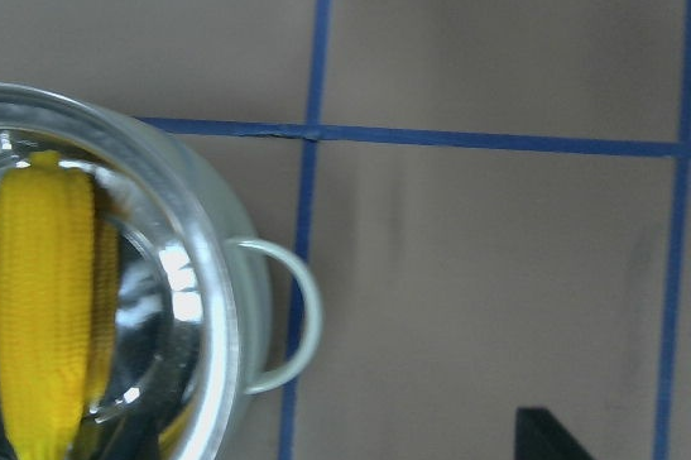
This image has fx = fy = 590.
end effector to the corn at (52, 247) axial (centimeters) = 14.5
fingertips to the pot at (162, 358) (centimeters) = 19.5
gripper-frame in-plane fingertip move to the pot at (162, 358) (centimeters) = 8.6 left, 4.4 down
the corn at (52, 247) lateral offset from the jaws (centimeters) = 13.6 left
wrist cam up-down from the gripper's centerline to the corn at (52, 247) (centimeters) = 2.4 up
